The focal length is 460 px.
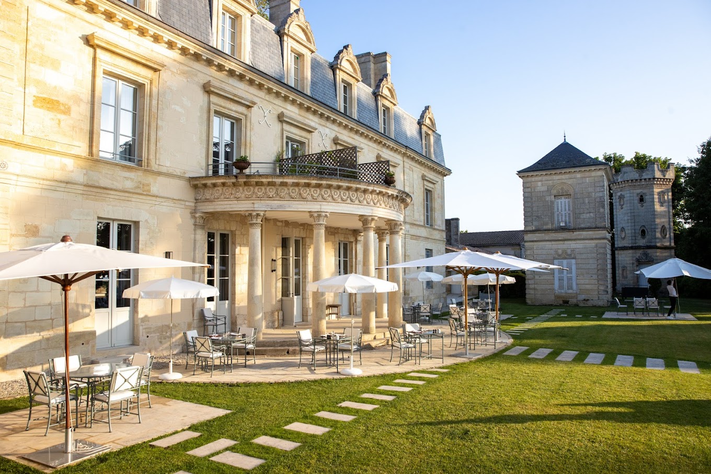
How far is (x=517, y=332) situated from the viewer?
1612 centimetres

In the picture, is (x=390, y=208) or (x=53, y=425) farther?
(x=390, y=208)

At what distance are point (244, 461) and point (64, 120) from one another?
8.19m

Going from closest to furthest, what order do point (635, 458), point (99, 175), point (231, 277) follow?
point (635, 458)
point (99, 175)
point (231, 277)

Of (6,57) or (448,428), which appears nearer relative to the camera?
(448,428)

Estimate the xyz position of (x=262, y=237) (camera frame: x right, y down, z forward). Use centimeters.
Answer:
(-298, 3, 1474)

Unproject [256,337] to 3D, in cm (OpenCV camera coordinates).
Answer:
(-256, 260, 1198)

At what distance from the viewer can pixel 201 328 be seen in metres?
12.5

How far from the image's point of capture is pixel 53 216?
30.5 feet

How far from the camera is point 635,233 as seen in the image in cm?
3909

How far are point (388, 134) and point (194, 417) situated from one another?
57.5ft

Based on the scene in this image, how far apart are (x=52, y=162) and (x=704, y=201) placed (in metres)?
31.3

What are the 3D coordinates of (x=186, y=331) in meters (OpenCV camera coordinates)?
(-4.06, 2.28, 11.09)

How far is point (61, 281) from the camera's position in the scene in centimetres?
561

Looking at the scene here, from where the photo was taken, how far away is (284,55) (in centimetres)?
1555

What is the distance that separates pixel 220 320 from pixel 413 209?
13.0 meters

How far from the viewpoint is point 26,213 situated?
888 centimetres

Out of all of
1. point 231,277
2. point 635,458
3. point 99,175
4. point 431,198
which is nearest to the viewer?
point 635,458

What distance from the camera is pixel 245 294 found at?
45.6ft

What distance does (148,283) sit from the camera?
9.27m

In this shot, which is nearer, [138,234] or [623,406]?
[623,406]

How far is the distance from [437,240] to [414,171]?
467 centimetres

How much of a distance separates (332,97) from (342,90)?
1.07 m
